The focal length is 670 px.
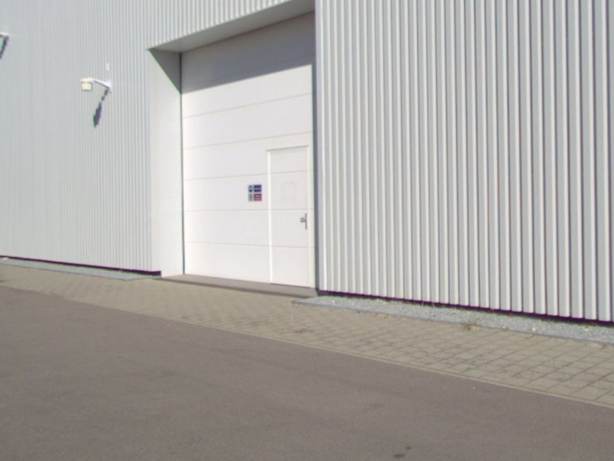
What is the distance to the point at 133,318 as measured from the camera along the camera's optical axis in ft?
30.1

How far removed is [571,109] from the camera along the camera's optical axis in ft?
21.7

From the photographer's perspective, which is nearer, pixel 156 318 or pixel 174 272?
pixel 156 318

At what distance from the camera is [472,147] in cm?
756

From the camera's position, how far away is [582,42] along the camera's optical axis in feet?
21.3

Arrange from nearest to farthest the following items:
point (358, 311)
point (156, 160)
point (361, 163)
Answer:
point (358, 311), point (361, 163), point (156, 160)

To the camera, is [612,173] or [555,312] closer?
[612,173]

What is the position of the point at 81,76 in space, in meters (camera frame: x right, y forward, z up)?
(-4.99, 15.91, 3.39)

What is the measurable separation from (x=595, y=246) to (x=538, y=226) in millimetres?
682

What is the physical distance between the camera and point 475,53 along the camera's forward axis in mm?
7478

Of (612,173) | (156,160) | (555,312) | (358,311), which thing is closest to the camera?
(612,173)

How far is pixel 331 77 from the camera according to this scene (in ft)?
31.0

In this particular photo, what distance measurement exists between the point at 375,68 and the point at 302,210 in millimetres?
3066

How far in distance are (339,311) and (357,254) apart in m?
0.90

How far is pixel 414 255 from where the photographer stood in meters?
8.38

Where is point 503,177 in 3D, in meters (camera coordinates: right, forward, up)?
(2.20, 7.26, 0.58)

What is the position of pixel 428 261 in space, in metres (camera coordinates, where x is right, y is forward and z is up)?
(1.51, 8.17, -0.37)

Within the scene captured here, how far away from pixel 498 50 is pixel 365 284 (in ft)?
11.5

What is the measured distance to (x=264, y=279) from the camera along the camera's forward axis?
11959 millimetres

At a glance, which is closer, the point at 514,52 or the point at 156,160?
the point at 514,52

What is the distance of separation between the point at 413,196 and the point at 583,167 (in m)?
2.36

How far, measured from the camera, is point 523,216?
713 cm

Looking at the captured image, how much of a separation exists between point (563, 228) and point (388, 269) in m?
2.64
